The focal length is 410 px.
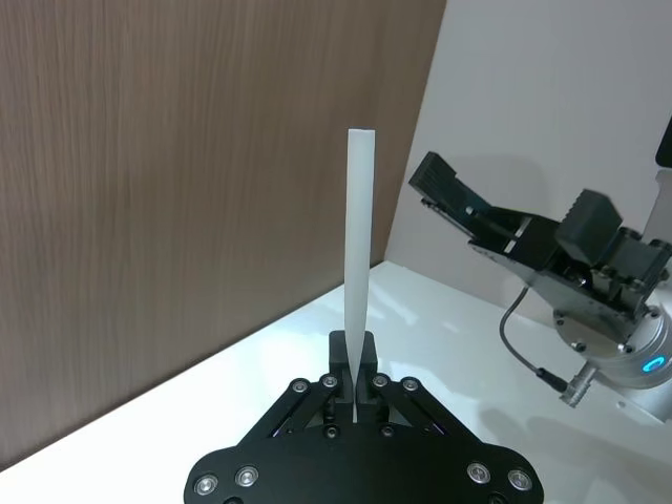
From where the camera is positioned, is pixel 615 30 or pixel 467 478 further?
pixel 615 30

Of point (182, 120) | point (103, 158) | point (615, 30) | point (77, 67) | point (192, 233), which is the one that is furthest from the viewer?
point (615, 30)

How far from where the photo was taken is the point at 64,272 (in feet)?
0.98

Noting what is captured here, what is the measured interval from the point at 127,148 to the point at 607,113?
0.64 meters

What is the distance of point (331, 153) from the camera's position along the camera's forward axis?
538 mm

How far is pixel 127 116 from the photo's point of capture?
0.30 metres

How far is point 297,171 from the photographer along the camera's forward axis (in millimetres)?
492

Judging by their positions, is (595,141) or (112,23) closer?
(112,23)

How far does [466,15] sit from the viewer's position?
0.65 meters

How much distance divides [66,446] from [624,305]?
1.344 ft

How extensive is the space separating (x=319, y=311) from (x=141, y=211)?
0.34m

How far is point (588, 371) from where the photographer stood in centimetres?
27.6

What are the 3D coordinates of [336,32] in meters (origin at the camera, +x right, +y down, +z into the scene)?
(0.002, -0.247, 0.457)

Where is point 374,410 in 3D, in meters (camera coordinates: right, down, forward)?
(0.014, 0.056, 0.149)

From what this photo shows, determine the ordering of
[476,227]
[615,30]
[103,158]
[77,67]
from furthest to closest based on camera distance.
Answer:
[615,30] → [103,158] → [77,67] → [476,227]

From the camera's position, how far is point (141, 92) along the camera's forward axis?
0.979 ft

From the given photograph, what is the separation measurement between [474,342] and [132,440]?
1.616ft

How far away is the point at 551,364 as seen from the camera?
633 millimetres

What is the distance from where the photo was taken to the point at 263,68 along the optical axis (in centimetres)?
38.7

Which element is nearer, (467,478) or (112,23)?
(467,478)

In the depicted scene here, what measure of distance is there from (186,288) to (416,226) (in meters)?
0.52

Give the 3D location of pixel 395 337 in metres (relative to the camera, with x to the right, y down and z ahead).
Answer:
(0.089, 0.124, 0.613)

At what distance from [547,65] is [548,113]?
0.230 feet
